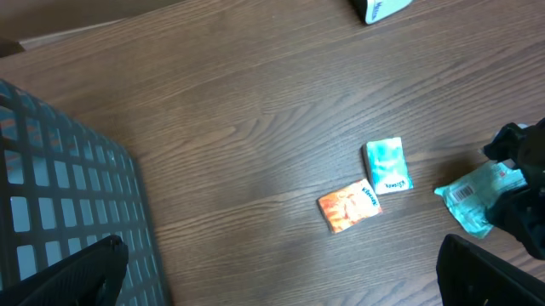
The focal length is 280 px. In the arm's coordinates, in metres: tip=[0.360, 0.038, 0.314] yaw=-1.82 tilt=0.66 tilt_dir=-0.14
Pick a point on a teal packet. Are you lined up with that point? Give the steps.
Teal packet: at (390, 179)
Where the gripper would land, going straight down: (291, 218)
Offset right in the image ≈ 0.137 m
Offset up in the image ≈ 0.054 m
Image right, in the arm's axes = (cos(yaw), sin(yaw)) = (cos(-1.82), sin(-1.82)) = (-0.247, -0.969)
Image up, in the arm's axes = (-sin(yaw), cos(yaw)) = (0.969, -0.247)
Move = offset right × image right + offset up × image up = 0.137 × (-0.247, -0.969) + 0.054 × (0.969, -0.247) = (0.018, -0.146) m
Target = tip + move = (0.360, 0.038) + (0.018, -0.146) = (0.378, -0.108) m
Distance to move = √(0.018² + (-0.146)²) = 0.147 m
Lined up (within 0.02 m)? 0.147 ≥ 0.02, so no
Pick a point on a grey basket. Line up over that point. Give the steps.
Grey basket: at (72, 196)
Where the gripper would land, going straight down: (291, 218)
Offset right in the image ≈ -0.197 m
Offset up in the image ≈ 0.024 m
Image right, in the arm's axes = (cos(yaw), sin(yaw)) = (cos(-1.82), sin(-1.82)) = (-0.247, -0.969)
Image up, in the arm's axes = (-sin(yaw), cos(yaw)) = (0.969, -0.247)
Move = offset right × image right + offset up × image up = -0.197 × (-0.247, -0.969) + 0.024 × (0.969, -0.247) = (0.072, 0.185) m
Target = tip + move = (0.360, 0.038) + (0.072, 0.185) = (0.432, 0.223) m
Distance to move = √(0.072² + 0.185²) = 0.199 m
Lined up already (within 0.02 m)? 0.199 ≥ 0.02, so no
